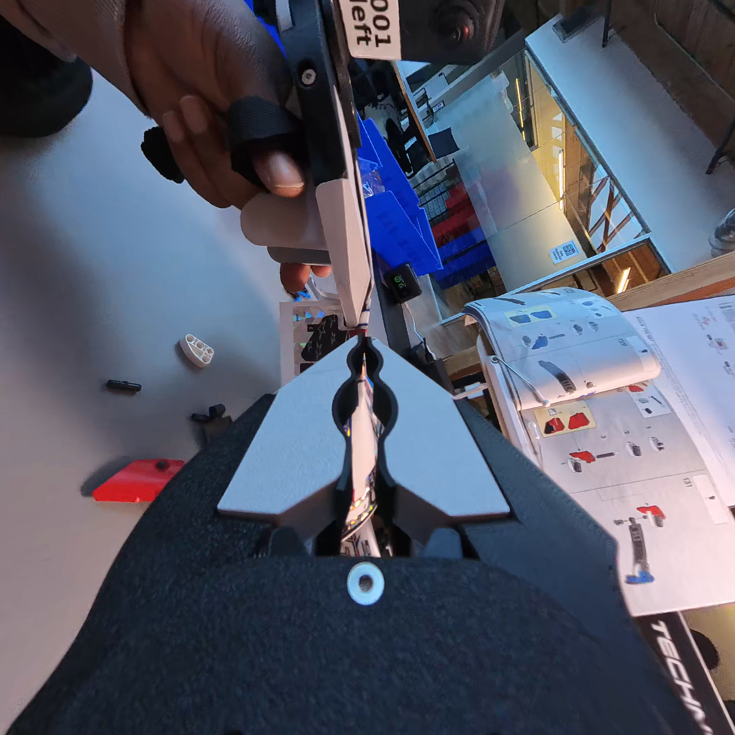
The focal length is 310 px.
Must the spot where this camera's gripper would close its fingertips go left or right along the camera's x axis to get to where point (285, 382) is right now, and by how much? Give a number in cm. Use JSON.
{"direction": "left", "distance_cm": 4.4}

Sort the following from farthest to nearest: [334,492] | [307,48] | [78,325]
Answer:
[78,325] > [307,48] > [334,492]

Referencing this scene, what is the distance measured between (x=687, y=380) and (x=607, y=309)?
0.144m

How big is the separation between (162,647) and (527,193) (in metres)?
5.241

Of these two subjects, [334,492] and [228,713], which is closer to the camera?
[228,713]

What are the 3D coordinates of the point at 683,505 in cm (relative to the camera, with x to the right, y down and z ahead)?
(38.4, 16.8, 37.5)

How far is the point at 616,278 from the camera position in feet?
12.994

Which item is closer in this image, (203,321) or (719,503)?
(203,321)

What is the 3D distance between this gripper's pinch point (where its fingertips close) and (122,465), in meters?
0.156

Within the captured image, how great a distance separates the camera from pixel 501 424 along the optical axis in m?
0.453

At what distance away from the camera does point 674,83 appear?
3.442m

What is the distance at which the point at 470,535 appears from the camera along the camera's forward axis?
0.060 metres

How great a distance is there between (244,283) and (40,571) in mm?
243

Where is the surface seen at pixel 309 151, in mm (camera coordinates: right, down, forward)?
(-24, -90, 129)

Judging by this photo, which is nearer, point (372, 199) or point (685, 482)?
point (685, 482)

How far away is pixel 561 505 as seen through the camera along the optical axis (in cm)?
6.5

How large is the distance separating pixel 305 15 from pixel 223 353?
0.209 m

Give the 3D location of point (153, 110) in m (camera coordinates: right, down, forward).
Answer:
(-0.113, -0.136, 0.163)

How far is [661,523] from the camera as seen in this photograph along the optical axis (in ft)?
1.227

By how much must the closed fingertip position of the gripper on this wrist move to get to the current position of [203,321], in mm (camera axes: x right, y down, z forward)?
(-134, -23, 98)

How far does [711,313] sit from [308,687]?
715 mm

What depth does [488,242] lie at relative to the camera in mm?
4350

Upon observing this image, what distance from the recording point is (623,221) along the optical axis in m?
3.587

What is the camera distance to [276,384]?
296 millimetres

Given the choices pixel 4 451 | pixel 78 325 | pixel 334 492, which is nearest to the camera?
pixel 334 492

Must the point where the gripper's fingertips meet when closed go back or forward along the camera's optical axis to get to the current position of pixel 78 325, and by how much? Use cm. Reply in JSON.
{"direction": "forward", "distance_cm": 2.5}

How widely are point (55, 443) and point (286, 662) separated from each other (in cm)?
18.3
